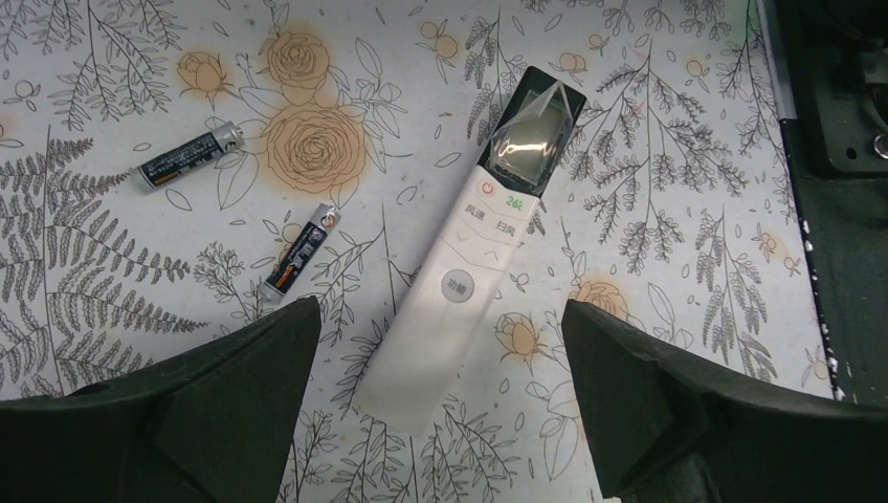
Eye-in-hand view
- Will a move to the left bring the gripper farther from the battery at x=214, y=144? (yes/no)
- No.
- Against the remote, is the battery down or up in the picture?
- Up.
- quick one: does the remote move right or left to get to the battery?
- Left.
